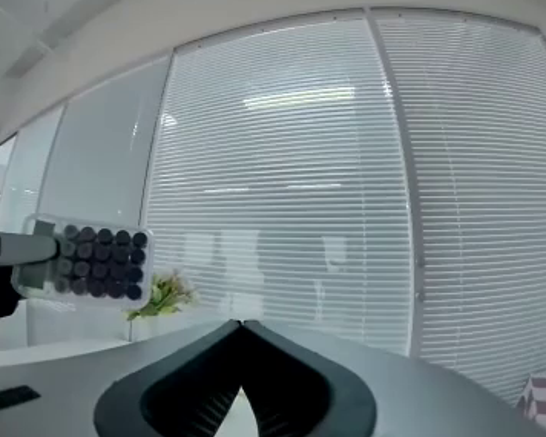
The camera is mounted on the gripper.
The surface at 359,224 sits seven hundred forty-seven millimetres from the camera.
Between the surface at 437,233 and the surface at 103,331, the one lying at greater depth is the surface at 103,331.
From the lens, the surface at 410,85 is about seven hundred seventy-one millimetres away.
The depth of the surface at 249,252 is eight hundred eight millimetres.
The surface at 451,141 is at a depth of seven hundred nine millimetres.
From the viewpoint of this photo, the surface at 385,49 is eight hundred sixteen millimetres away.
